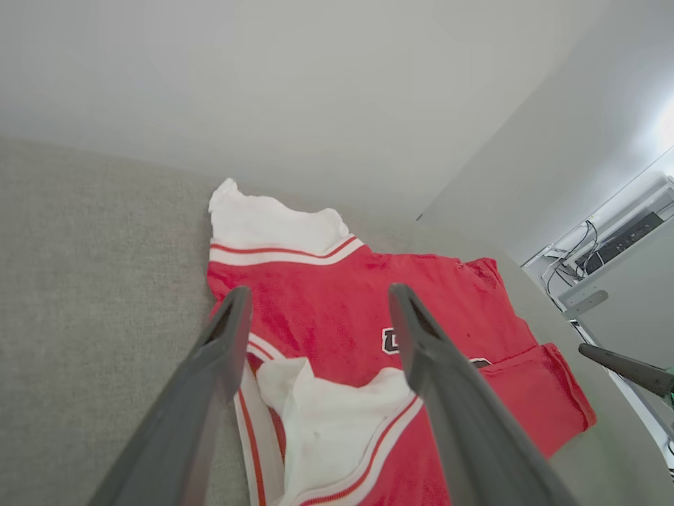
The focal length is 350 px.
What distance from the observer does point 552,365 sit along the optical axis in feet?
1.414

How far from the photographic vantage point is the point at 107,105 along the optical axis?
1.270 ft

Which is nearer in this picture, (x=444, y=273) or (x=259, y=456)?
(x=259, y=456)

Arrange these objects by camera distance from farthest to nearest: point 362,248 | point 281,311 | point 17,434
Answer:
point 362,248, point 281,311, point 17,434

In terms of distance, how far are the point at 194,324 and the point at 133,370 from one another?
1.80 inches

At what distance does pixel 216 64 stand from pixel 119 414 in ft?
1.260

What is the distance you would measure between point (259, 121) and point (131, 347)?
367 millimetres

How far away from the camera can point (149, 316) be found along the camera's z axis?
0.215 meters

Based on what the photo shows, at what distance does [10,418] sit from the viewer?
15.0 centimetres

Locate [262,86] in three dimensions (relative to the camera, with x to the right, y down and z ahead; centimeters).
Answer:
(-9.7, -21.7, 43.8)

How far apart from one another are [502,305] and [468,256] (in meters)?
0.095

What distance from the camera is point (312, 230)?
36.8cm

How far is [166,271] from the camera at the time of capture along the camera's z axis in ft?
0.797

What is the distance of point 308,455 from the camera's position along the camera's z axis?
0.207 m

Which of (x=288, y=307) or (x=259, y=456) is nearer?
(x=259, y=456)

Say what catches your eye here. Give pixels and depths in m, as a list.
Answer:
- white sleeve [324, 436]: 0.219 m

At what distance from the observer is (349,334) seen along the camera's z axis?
0.293m

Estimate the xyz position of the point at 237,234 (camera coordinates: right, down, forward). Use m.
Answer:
(-0.089, -0.017, 0.307)
